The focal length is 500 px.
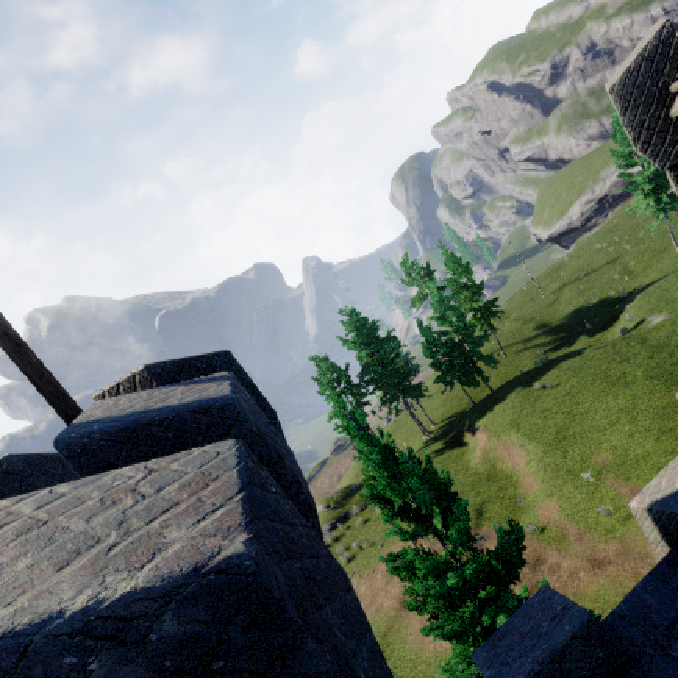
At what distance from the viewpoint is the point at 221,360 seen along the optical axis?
7.13 meters

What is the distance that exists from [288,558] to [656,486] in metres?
6.72

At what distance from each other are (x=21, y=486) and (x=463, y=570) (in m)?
9.51

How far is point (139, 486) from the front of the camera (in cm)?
255

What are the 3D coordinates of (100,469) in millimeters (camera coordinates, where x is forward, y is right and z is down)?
(3996, -1773, 971)

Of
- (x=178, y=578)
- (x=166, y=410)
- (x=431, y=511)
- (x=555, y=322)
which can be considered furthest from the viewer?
(x=555, y=322)

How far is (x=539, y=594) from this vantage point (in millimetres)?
6616

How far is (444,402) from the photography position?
48.5m

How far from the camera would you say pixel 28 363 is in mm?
5756

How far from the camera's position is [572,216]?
6994cm

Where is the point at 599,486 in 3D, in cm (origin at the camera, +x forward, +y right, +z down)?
(2512, 1346, 756)

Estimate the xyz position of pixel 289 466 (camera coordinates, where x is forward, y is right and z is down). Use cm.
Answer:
(439, -40, 108)

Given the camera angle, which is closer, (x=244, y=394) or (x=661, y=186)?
(x=244, y=394)

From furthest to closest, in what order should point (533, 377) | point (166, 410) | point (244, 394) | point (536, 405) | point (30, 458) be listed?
1. point (533, 377)
2. point (536, 405)
3. point (30, 458)
4. point (244, 394)
5. point (166, 410)

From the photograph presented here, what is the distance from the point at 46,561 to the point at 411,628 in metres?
30.0

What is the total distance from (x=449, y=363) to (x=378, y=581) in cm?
1732

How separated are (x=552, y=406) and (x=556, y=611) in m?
29.1

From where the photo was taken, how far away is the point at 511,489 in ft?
103

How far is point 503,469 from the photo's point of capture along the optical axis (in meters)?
33.2

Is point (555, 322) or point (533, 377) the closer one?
point (533, 377)

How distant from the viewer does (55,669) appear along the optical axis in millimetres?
1634

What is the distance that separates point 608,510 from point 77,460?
1012 inches

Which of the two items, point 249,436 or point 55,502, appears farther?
point 249,436
